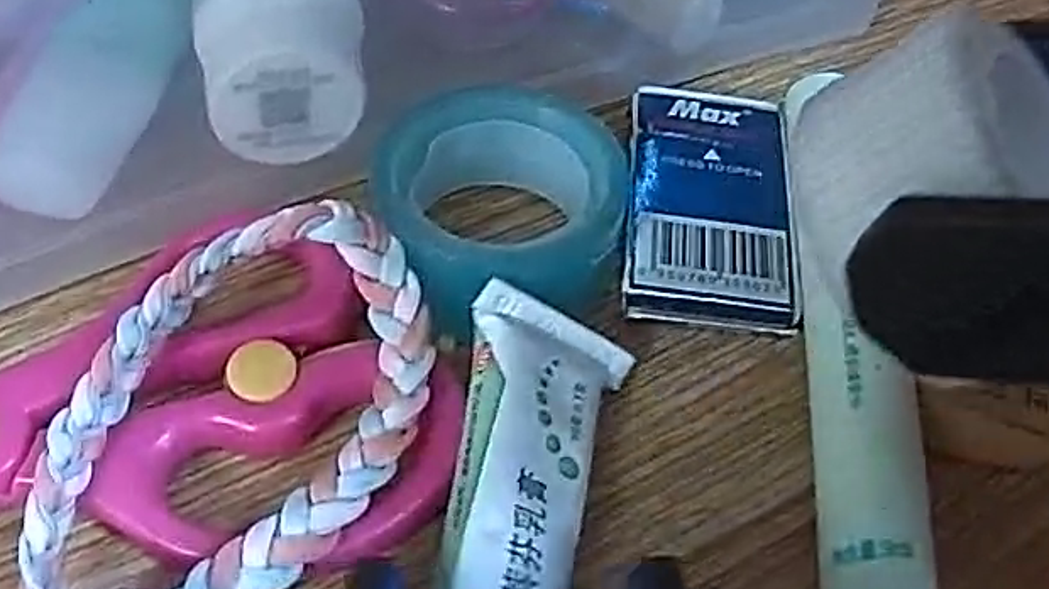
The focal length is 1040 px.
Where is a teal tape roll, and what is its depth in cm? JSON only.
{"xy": [496, 134], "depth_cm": 16.4}
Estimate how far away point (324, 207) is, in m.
0.143
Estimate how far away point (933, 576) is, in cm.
12.2
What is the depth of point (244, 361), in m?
0.141
